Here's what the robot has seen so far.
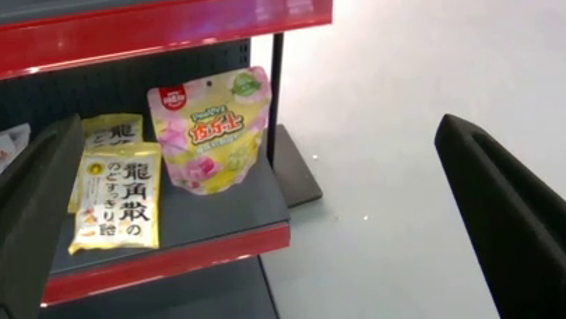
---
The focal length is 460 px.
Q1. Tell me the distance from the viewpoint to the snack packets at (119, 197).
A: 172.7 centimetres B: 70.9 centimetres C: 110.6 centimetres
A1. B

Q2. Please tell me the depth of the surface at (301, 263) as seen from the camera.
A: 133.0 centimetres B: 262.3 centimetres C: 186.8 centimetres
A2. A

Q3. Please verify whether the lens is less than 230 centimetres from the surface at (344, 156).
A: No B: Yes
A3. B

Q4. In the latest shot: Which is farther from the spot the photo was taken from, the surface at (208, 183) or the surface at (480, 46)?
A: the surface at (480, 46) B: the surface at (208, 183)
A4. A

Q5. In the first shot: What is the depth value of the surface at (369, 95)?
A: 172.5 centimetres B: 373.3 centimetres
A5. A

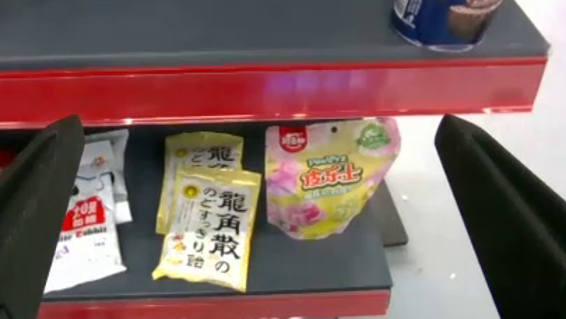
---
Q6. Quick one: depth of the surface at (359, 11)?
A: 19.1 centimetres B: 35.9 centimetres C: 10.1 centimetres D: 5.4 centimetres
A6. B

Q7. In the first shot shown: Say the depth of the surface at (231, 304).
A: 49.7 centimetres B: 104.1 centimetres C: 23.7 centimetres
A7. B

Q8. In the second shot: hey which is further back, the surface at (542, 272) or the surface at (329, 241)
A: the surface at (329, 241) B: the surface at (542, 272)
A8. A

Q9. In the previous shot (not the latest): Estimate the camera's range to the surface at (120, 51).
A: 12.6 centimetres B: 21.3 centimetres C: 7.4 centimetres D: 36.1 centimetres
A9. D

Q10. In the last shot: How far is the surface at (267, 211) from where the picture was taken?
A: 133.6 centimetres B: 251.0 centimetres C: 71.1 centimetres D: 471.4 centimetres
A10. C

